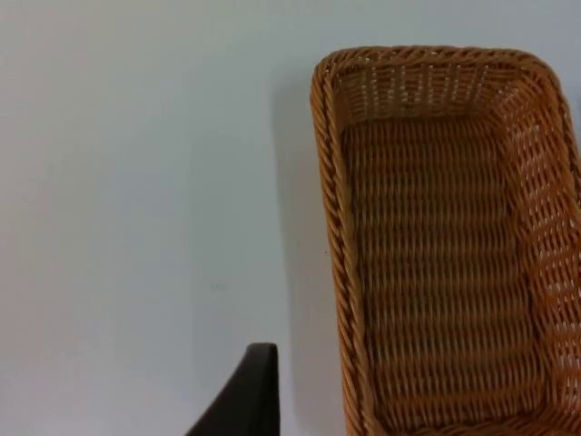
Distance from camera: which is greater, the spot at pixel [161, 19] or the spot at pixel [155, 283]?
the spot at pixel [161, 19]
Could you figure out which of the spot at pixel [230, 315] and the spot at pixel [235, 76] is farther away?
the spot at pixel [235, 76]
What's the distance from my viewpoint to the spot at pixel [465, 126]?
0.459 m
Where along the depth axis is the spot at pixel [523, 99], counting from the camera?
0.436 m
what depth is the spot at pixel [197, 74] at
0.458 m
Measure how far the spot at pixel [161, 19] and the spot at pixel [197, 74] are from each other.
0.062 m
